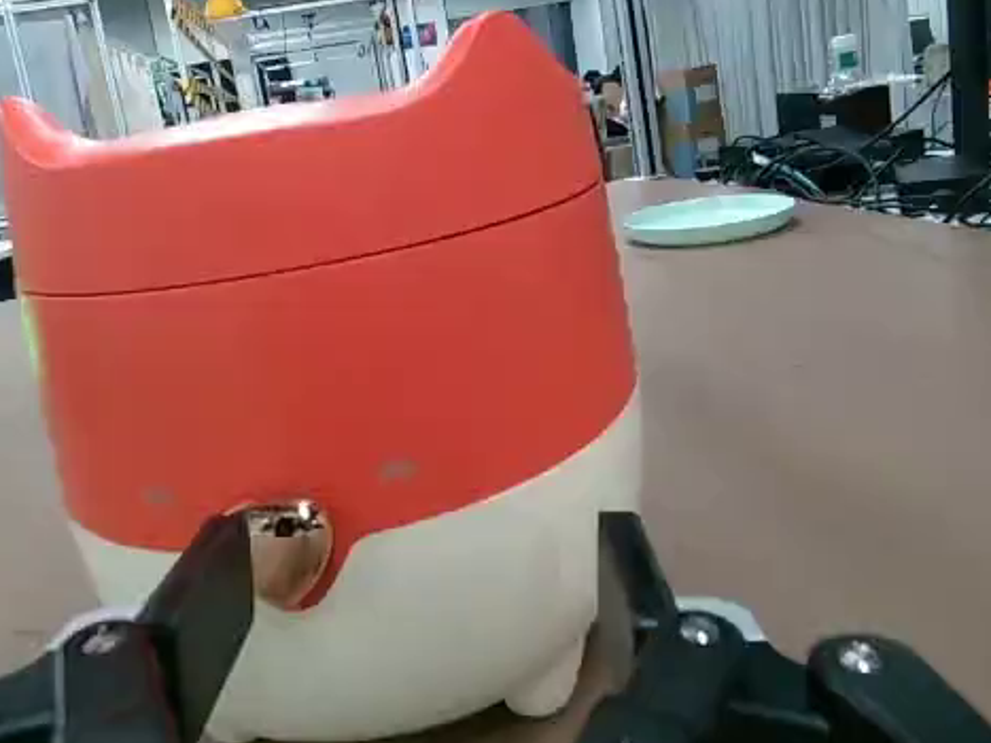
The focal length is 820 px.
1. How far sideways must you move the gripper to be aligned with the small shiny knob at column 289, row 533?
My estimate is 0.032 m to the left.
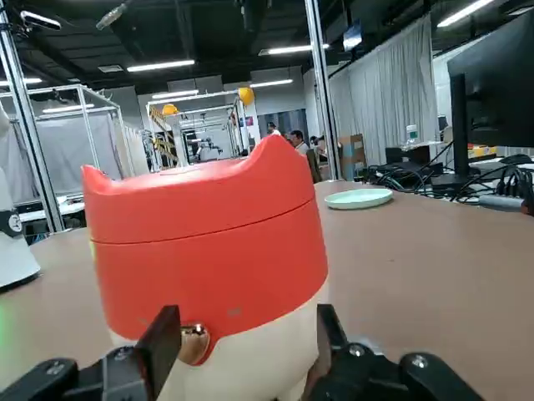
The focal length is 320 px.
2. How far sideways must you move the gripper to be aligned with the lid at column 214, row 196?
My estimate is 0.021 m to the left.
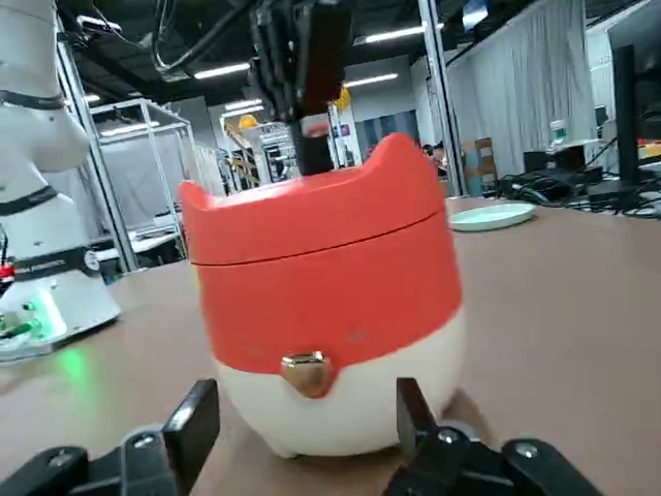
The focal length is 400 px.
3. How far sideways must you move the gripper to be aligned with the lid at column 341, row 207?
My estimate is 0.013 m to the right.
